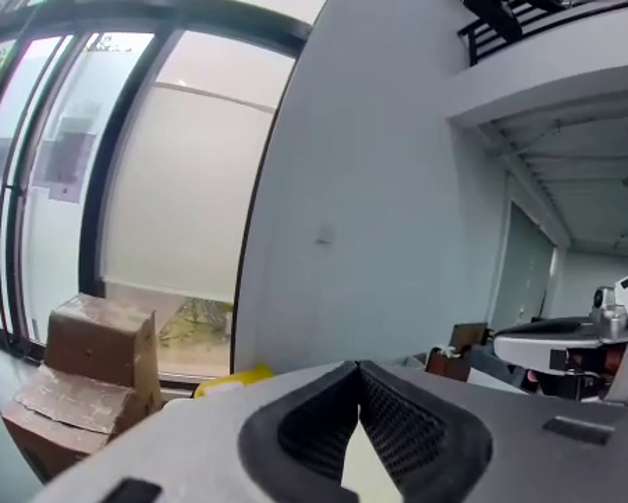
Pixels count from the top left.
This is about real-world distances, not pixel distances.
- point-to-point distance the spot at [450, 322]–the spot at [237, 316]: 1.596m
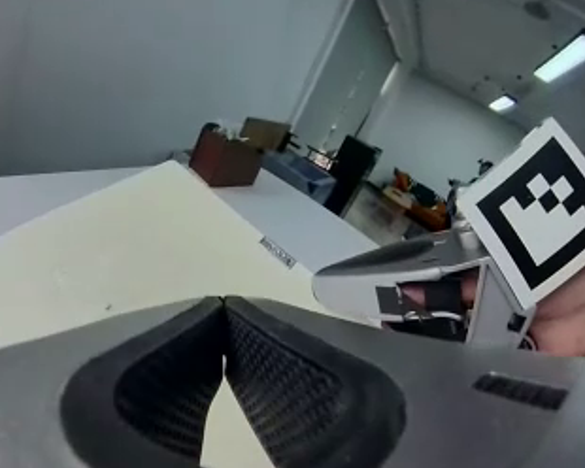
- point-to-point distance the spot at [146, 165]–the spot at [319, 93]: 1.898m
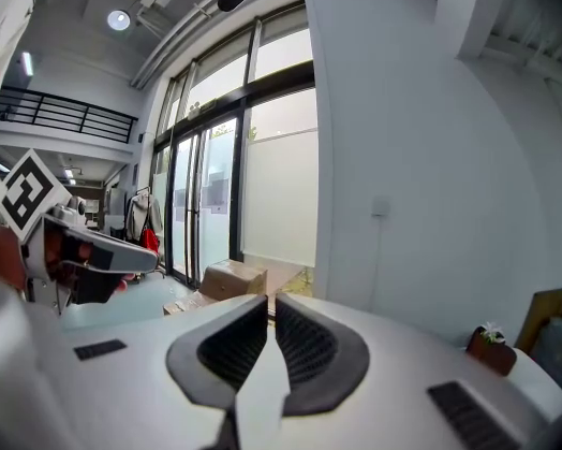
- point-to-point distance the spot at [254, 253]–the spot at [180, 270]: 1.610m
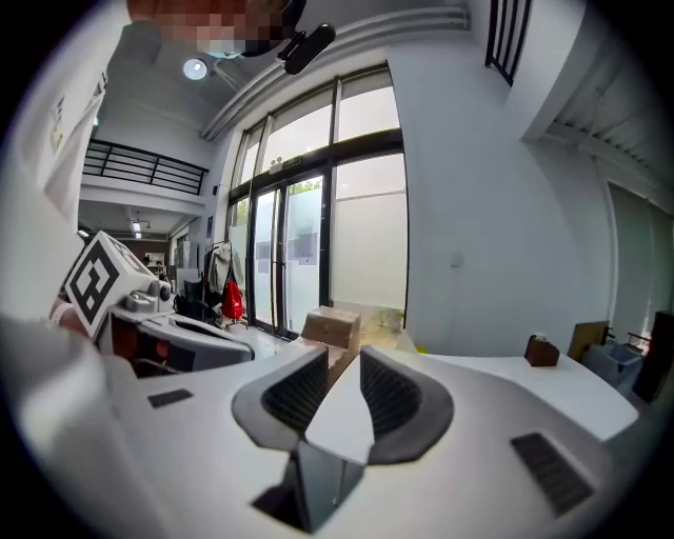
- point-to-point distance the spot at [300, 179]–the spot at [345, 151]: 0.759m
